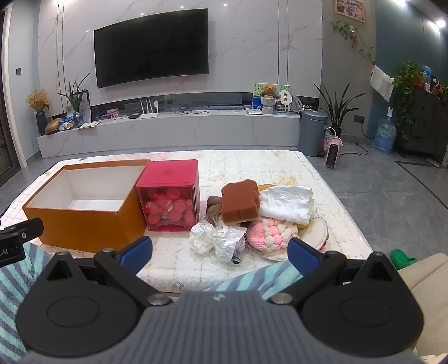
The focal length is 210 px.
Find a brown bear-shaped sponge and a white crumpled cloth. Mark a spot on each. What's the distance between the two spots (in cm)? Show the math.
Brown bear-shaped sponge: pixel (239, 203), depth ≈ 36.4 cm
White crumpled cloth: pixel (288, 204), depth ≈ 37.7 cm
Gap in the image plane ≈ 9.4 cm
Depth gap = 37.7 - 36.4 = 1.3 cm
Total distance = sqrt(gap in the image plane^2 + depth gap^2) = sqrt(9.4^2 + 1.3^2) = 9.5 cm
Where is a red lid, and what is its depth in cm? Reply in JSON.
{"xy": [169, 196], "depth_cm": 39.8}
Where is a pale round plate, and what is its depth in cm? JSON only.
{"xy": [319, 232], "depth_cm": 35.5}
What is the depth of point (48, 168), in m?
1.68
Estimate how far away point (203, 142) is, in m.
1.92
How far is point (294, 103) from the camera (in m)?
1.87
